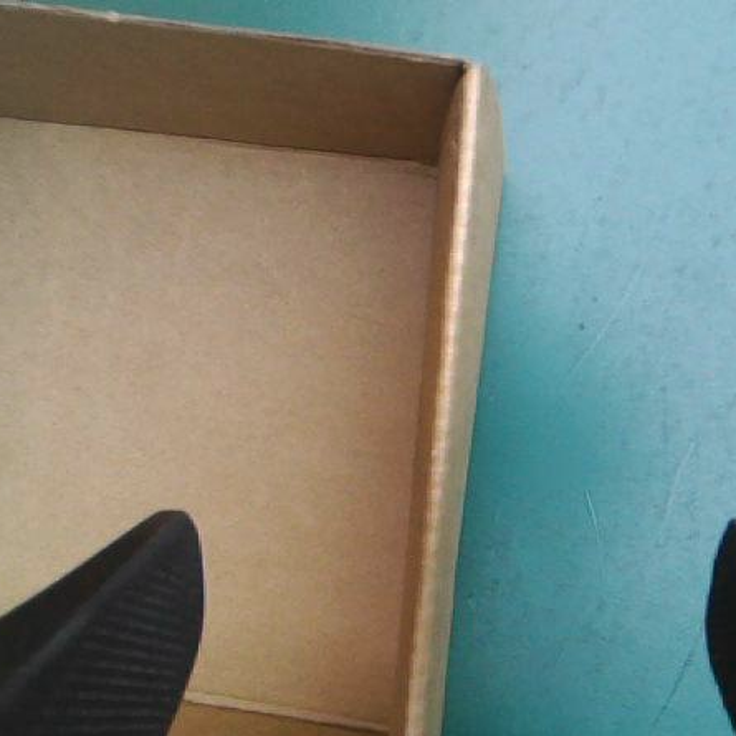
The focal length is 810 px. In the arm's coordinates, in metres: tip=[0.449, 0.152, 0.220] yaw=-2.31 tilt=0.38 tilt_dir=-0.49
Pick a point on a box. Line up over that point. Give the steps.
Box: at (209, 243)
Where the gripper would land: (491, 462)
Error right in the picture ≈ -0.089 m
Error up in the picture ≈ 0.066 m
Picture right, in the arm's axes = (cos(yaw), sin(yaw)) = (cos(-2.31), sin(-2.31)) = (-0.674, -0.739)
Picture up, in the arm's axes = (-sin(yaw), cos(yaw)) = (0.739, -0.674)
Move = error right × picture right + error up × picture up = -0.089 × (-0.674, -0.739) + 0.066 × (0.739, -0.674) = (0.109, 0.021) m
Goal = tip + move = (0.449, 0.152) + (0.109, 0.021) = (0.558, 0.173) m
Length of the move = √(0.109² + 0.021²) = 0.111 m
Lined up before moving (within 0.02 m)? 0.111 ≥ 0.02, so no
